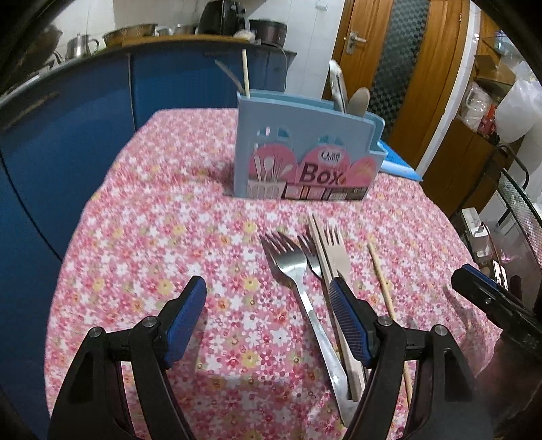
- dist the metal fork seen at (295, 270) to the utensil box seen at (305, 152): 11.9 cm
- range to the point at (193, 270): 16.2 cm
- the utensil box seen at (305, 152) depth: 20.2 cm
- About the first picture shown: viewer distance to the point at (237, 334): 13.4 cm
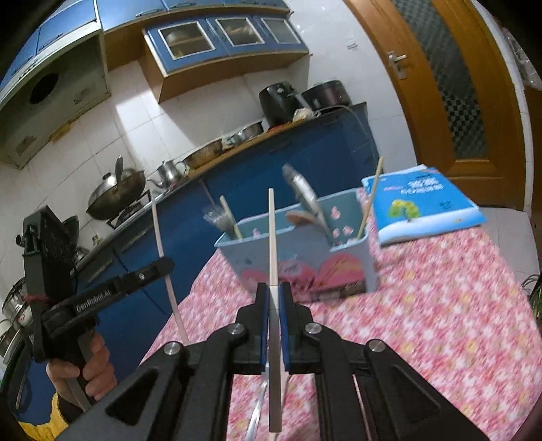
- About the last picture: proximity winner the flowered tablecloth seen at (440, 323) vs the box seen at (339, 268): the flowered tablecloth
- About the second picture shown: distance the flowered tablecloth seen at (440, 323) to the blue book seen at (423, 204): 23.8 cm
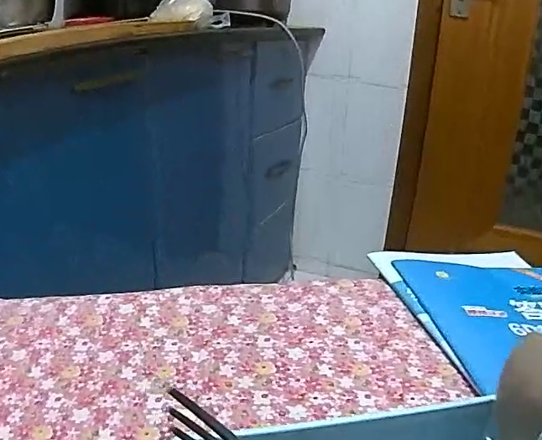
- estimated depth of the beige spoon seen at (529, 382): 14.8 cm
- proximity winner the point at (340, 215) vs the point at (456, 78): the point at (456, 78)
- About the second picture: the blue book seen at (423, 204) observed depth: 29.9 cm
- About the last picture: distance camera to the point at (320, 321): 40.4 cm
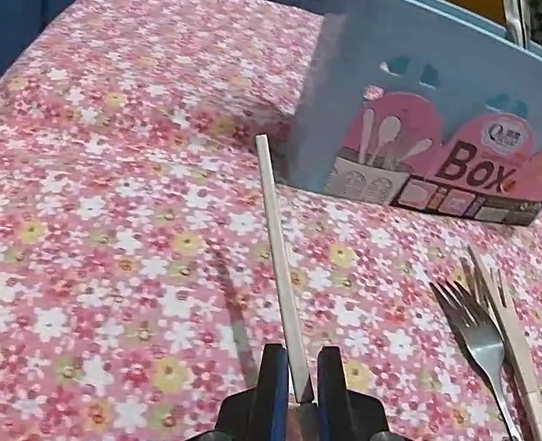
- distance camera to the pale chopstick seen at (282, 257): 15.5 cm
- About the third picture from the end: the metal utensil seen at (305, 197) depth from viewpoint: 25.7 cm
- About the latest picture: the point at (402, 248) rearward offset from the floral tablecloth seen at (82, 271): 5.6 cm
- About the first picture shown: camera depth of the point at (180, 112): 40.7 cm
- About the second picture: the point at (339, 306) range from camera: 23.2 cm
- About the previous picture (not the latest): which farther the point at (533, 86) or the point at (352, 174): the point at (352, 174)
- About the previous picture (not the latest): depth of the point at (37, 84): 56.0 cm
